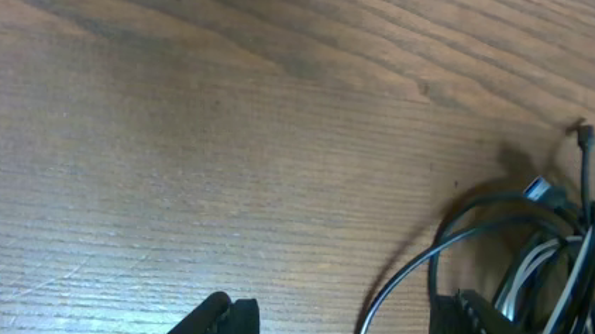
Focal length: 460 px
Which is closest to the camera between point (456,134) and point (6,272)?
(A) point (456,134)
(B) point (6,272)
B
Kindly provide the distance between point (253,113) and point (231,231).
(A) 6cm
(B) 9cm
A
Compute the depth of point (6,330) in camera coordinates.
(A) 39cm
(B) 21cm
(C) 11cm
(D) 76cm
B
Is the camera closer to point (54,265) than to point (374,19)?
(A) No
(B) Yes
B
How far is point (253,113) from where the picture was taken?
(A) 11cm
(B) 23cm
B
Can you tell how far point (231,231) is from the camera?
(A) 33cm
(B) 23cm
(C) 11cm
(D) 16cm
B
